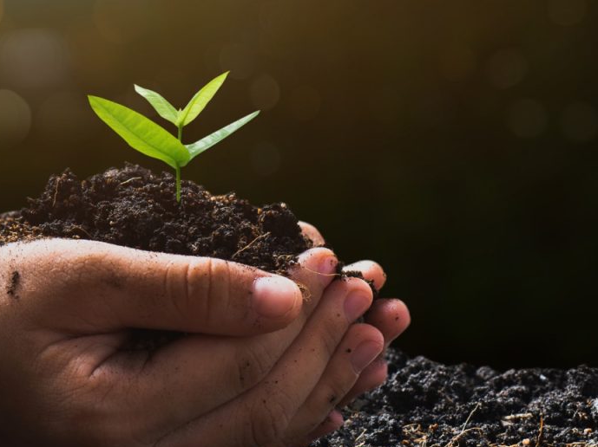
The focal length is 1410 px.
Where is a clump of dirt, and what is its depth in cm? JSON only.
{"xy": [157, 217], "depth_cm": 53.9}
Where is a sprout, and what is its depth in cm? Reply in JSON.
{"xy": [156, 134], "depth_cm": 53.1}
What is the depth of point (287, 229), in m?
0.554
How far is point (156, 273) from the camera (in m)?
0.479
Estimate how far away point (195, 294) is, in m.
0.479
